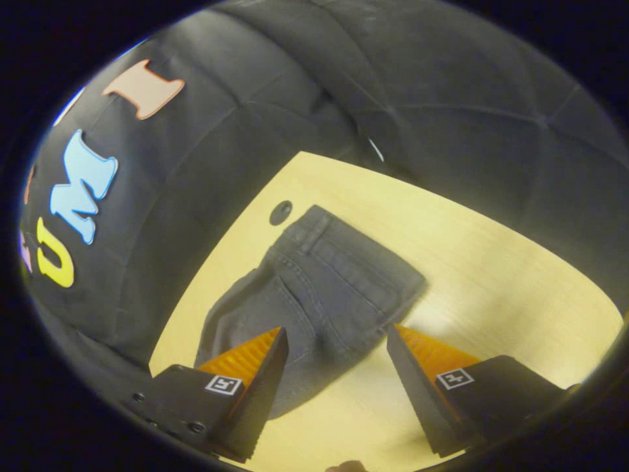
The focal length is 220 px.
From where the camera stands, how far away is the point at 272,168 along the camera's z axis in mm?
700

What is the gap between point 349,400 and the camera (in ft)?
0.473

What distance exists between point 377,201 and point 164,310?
0.919 metres

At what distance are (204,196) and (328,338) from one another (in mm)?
631

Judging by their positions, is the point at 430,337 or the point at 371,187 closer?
the point at 430,337

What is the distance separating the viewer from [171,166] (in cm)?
51.1

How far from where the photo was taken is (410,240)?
219 mm

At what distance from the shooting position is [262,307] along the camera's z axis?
256 mm

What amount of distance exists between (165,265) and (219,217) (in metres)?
0.289

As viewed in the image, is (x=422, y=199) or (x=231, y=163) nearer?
(x=422, y=199)

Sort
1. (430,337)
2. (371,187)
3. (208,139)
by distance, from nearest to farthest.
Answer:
1. (430,337)
2. (371,187)
3. (208,139)

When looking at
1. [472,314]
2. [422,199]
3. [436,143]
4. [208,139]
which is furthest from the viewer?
[208,139]

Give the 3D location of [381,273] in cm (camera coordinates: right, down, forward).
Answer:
(6.6, 4.1, 19.8)

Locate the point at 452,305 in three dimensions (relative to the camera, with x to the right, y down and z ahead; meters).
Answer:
(0.124, 0.071, 0.153)

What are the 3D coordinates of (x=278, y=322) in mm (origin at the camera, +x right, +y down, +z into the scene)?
(-45, 116, 231)

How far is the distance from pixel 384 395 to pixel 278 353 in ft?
0.383

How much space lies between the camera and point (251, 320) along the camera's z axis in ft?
0.835

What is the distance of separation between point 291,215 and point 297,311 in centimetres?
21.9

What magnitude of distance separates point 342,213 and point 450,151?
0.352 m

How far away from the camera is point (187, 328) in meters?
0.449

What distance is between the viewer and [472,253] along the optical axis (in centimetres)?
16.6

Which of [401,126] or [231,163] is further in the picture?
[231,163]

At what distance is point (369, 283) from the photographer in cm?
19.8
